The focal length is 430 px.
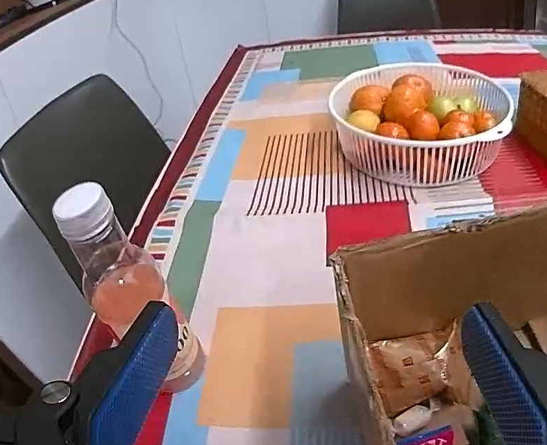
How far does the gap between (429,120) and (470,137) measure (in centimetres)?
5.8

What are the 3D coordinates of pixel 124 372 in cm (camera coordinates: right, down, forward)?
(-3.5, 3.5, 9.1)

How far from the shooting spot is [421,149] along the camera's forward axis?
0.46 metres

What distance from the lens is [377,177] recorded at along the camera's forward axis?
0.54m

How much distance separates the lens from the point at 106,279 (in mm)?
282

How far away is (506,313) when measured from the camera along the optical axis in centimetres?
30.0

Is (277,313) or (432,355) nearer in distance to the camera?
(432,355)

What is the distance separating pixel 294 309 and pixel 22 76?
0.94 m

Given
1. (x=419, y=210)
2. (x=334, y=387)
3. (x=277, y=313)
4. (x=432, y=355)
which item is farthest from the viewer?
(x=419, y=210)

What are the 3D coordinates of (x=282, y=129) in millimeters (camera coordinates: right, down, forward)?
(13, -152, 688)

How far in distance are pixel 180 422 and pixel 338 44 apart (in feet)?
3.09

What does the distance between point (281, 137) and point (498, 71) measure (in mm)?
487

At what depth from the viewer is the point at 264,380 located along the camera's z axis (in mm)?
354

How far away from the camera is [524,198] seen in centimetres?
45.8

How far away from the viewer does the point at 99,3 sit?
47.77 inches

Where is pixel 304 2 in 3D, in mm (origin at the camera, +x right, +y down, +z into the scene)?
(121, -978, 1722)

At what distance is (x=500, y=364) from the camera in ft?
0.29

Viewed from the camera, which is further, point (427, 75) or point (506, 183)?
point (427, 75)

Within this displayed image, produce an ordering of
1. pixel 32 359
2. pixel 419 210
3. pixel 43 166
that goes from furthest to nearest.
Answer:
1. pixel 32 359
2. pixel 43 166
3. pixel 419 210

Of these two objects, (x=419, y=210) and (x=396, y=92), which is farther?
(x=396, y=92)

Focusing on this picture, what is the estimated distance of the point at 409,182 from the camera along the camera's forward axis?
0.51 m

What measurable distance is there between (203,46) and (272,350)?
183.3 centimetres

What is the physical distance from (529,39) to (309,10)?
3.632 feet
